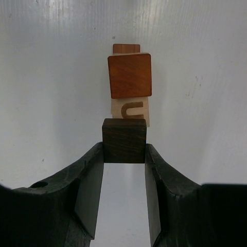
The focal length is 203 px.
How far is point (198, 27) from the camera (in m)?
0.228
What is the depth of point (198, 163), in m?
0.291
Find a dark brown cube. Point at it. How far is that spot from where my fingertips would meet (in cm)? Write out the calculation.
Where the fingertips would meet: at (124, 147), depth ≈ 14.9 cm
Dark brown cube: at (124, 141), depth ≈ 14.1 cm
Forward = object depth - fingertip depth = 14.1 - 14.9 = -0.8 cm
Right of the fingertips ≈ 0.0 cm
Down from the fingertips ≈ -0.5 cm
Distance = sqrt(forward^2 + right^2 + down^2) = sqrt((-0.8)^2 + 0.0^2 + (-0.5)^2) = 0.9 cm
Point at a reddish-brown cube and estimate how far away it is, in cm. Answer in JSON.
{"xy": [129, 75], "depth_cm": 14.1}
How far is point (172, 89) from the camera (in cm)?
25.2
